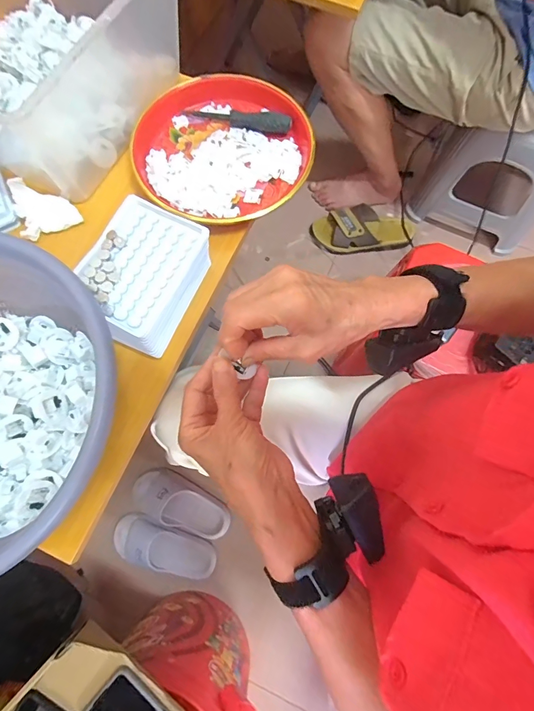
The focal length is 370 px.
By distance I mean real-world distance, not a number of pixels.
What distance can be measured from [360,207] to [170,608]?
3.340ft

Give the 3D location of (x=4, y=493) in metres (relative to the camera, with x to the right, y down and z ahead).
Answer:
(-0.231, 0.122, 0.321)

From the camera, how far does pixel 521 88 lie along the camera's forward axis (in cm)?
65.2

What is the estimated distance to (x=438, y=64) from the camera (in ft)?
2.175

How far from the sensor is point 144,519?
0.798 metres

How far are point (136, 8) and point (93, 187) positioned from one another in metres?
0.227

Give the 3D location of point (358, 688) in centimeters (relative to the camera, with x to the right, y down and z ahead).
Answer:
(6.1, 22.3, 24.5)

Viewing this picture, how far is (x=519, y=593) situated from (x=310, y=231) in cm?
96.7

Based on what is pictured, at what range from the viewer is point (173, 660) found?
1.677 feet

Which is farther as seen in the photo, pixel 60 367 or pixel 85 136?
pixel 85 136

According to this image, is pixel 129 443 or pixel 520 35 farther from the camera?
pixel 520 35

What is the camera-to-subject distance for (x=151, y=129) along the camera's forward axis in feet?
1.569

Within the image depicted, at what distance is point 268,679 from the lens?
0.749 metres

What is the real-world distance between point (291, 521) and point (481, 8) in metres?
0.877

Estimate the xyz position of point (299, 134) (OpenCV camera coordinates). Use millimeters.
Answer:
(42, -289, 497)

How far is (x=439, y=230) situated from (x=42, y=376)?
1039 mm

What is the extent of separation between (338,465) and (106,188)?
0.438m

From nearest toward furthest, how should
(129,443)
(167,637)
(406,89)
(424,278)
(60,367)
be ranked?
(424,278) → (60,367) → (129,443) → (167,637) → (406,89)

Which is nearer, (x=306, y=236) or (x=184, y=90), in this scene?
(x=184, y=90)

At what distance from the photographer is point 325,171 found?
1.127m

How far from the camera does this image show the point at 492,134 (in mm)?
784

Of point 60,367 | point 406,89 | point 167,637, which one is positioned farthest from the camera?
point 406,89

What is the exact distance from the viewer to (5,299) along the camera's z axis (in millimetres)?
384
